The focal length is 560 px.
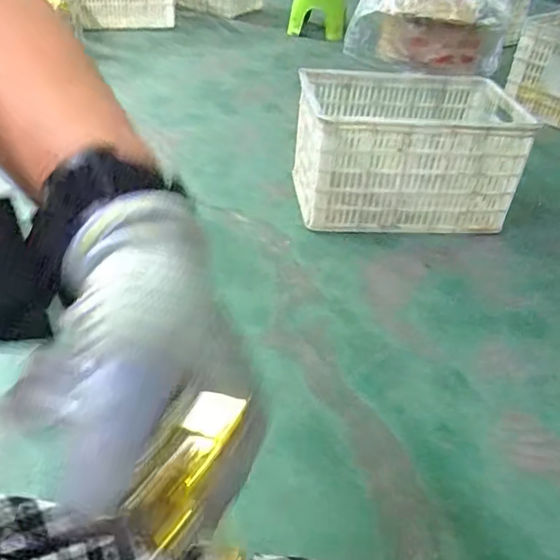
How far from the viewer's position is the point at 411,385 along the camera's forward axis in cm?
87.5

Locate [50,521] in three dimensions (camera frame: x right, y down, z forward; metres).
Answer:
(-0.115, 0.121, 0.279)

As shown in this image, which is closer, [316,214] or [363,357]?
[363,357]

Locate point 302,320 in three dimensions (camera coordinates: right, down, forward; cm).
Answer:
(3.9, 7.0, 97.7)

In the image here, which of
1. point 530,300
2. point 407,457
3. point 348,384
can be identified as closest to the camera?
point 407,457

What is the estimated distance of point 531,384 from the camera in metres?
0.877

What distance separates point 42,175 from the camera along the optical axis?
0.234m

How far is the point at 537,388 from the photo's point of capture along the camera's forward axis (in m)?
0.871

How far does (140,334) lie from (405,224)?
3.395 feet

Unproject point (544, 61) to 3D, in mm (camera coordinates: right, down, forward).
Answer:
(741, -612, 1565)

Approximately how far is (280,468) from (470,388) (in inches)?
12.78

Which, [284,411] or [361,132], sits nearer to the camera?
[284,411]

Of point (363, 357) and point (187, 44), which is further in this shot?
point (187, 44)

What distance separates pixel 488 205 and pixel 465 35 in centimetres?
85.9

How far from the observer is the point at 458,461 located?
2.551 ft

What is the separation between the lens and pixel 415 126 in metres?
1.048

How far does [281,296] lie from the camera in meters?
1.018

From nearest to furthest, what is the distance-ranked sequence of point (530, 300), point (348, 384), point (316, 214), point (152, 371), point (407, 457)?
1. point (152, 371)
2. point (407, 457)
3. point (348, 384)
4. point (530, 300)
5. point (316, 214)

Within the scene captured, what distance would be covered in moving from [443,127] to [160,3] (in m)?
1.487

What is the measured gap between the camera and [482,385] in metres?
0.875

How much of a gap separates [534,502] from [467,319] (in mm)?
331

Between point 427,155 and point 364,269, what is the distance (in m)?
0.252

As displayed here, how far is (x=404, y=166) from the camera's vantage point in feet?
3.626
